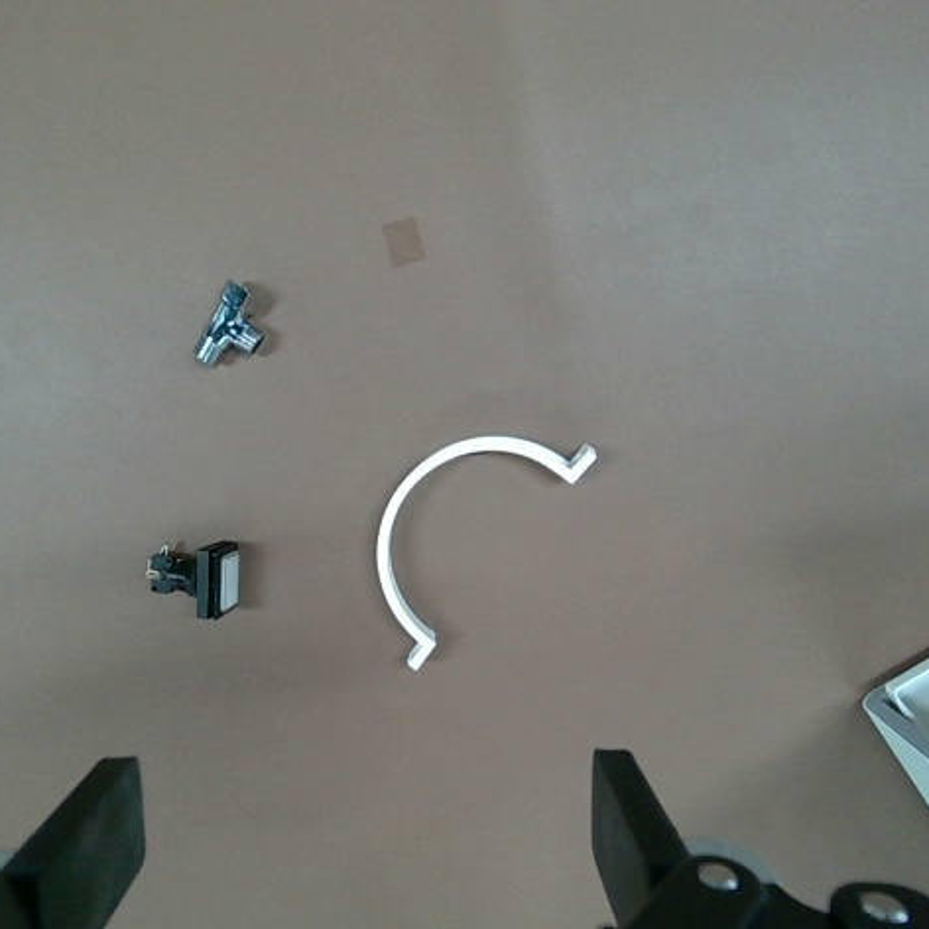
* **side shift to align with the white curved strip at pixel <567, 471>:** right by 110 mm
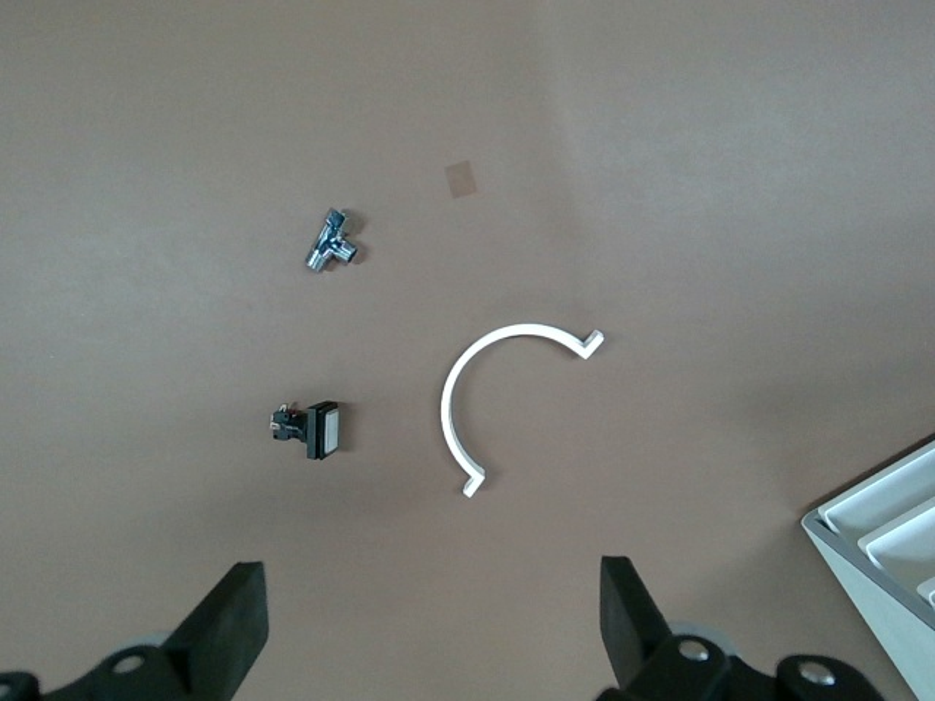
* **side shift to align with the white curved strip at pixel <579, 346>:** right by 107 mm
